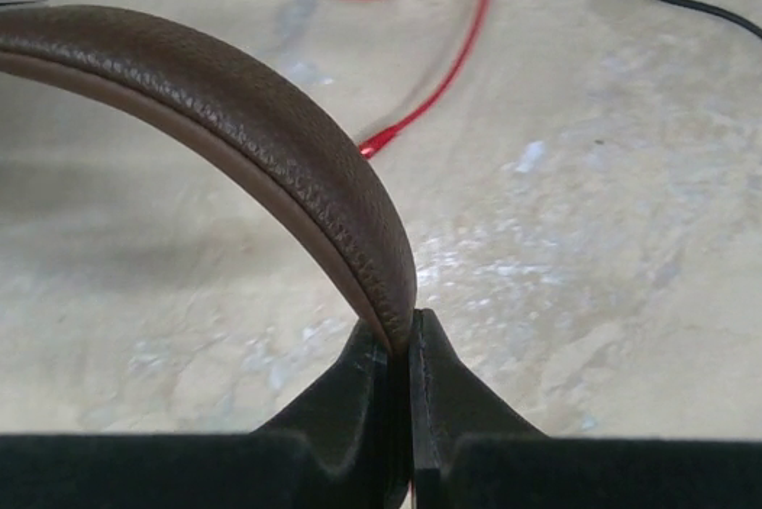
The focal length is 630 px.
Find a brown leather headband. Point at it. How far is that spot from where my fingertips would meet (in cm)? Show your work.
Where the fingertips would meet: pixel (398, 321), depth ≈ 15.0 cm
Brown leather headband: pixel (119, 57), depth ≈ 10.0 cm
Ahead = object depth − fingertip depth = 10.0 − 15.0 = -5.0 cm
Right of the fingertips ≈ -4.4 cm
Down from the fingertips ≈ -4.7 cm
Total distance = √(ahead² + right² + down²) = √((-5.0)² + (-4.4)² + (-4.7)²) = 8.2 cm
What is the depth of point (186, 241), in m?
0.26
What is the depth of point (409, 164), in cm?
26.7
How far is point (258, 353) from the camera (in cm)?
28.1
